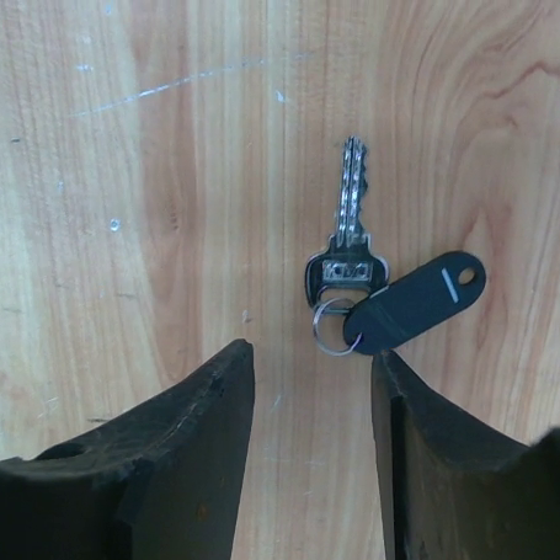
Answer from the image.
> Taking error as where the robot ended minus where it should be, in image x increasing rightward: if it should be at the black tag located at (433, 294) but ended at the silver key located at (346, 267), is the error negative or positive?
negative
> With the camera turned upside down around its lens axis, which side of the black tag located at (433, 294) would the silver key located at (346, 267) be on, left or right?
right
